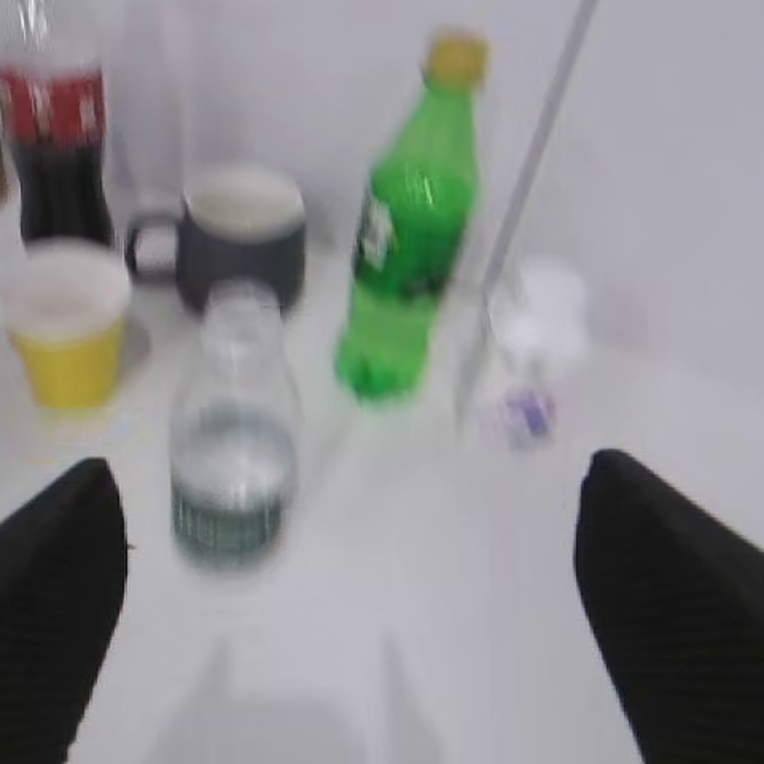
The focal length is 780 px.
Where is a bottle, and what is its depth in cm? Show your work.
Location: (422, 190)
Edges: (366, 200), (464, 230)
Apparent span = sqrt((464 - 366)^2 + (230 - 200)^2) = 102 px
Actual span: about 5.3 cm
Depth = focal length * actual span / apparent span = 780 * 5.3 / 102 = 40.5 cm
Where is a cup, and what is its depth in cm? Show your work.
Location: (62, 301)
Edges: (61, 241), (61, 408)
Apparent span = 408 - 241 = 167 px
Actual span: about 9.6 cm
Depth = focal length * actual span / apparent span = 780 * 9.6 / 167 = 44.8 cm
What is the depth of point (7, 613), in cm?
8.4
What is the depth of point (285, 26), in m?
0.51
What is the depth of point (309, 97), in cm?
53.4
